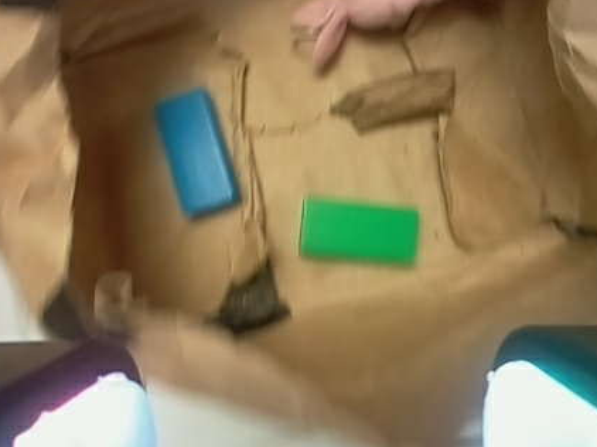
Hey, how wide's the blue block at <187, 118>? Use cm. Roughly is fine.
Something like 3 cm.
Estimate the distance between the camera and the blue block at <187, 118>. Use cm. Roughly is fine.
The blue block at <187, 118> sits about 24 cm away.
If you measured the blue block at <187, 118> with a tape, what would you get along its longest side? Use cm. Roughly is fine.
Approximately 6 cm.
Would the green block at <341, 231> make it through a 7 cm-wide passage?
Yes
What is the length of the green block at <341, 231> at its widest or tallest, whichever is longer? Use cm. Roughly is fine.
6 cm, roughly.
